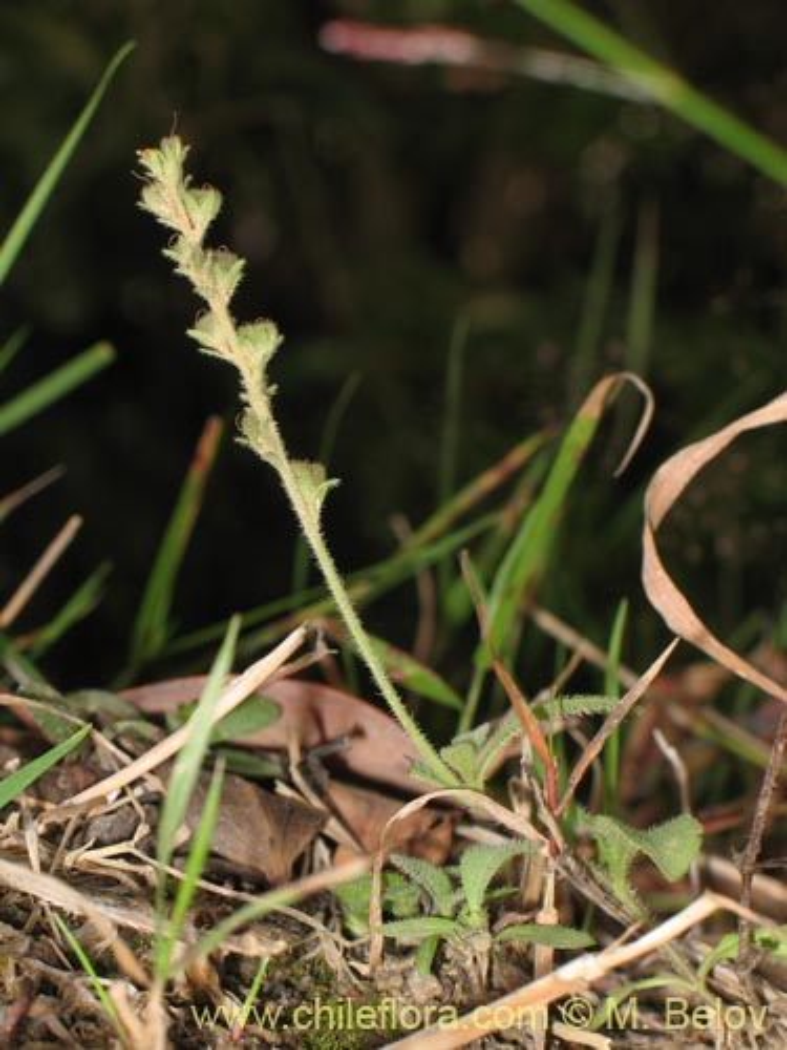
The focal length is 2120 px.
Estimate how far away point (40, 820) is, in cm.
29.8
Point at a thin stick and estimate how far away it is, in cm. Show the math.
Location: (183, 731)
Edge pixels: (66, 805), (305, 637)
Span in pixels = √((305 - 66)² + (805 - 637)²) = 292 px
Real span ≈ 4.1 cm
Distance = focal length · real span / span in pixels = 2120 · 4.1 / 292 = 29.8 cm
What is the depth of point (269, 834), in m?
0.306
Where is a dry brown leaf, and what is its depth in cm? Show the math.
Location: (311, 725)
Edge pixels: (126, 689), (416, 752)
Span in pixels = √((416 - 126)² + (752 - 689)²) = 297 px
Real span ≈ 4.7 cm
Distance = focal length · real span / span in pixels = 2120 · 4.7 / 297 = 33.5 cm
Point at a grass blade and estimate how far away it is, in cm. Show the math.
Location: (194, 748)
Edge pixels: (158, 859), (236, 616)
Span in pixels = √((236 - 158)² + (859 - 616)²) = 255 px
Real span ≈ 3.2 cm
Distance = focal length · real span / span in pixels = 2120 · 3.2 / 255 = 26.6 cm
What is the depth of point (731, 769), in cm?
41.9
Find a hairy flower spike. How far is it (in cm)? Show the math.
Location: (259, 389)
Edge pixels: (152, 150), (441, 780)
Span in pixels = √((441 - 152)² + (780 - 150)²) = 693 px
Real span ≈ 8.9 cm
Distance = focal length · real span / span in pixels = 2120 · 8.9 / 693 = 27.2 cm
